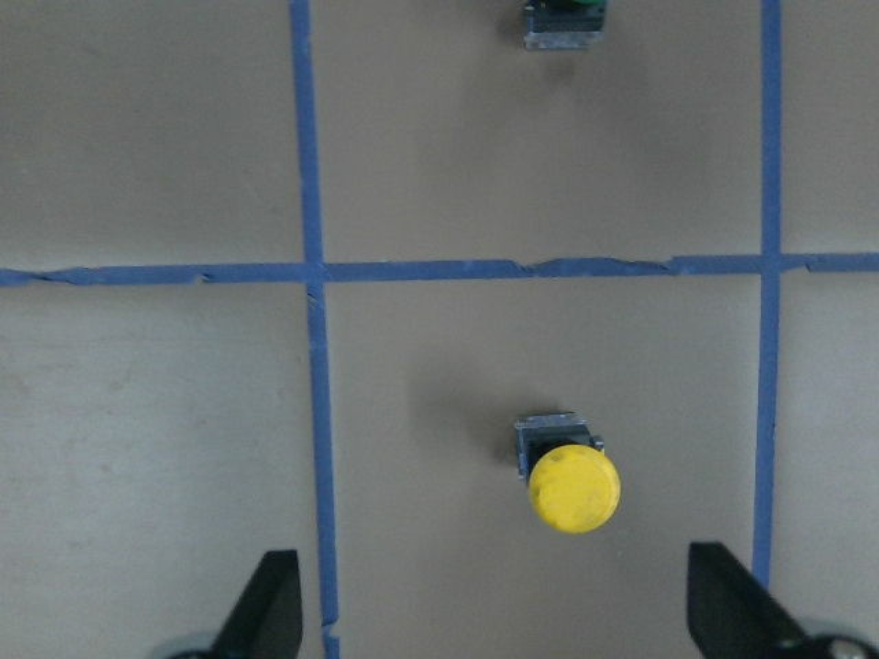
Question: sideways offset the yellow button vs gripper
Answer: 41 millimetres right

Question: What's the approach distance from the fingertips to the yellow button?
Answer: 97 millimetres

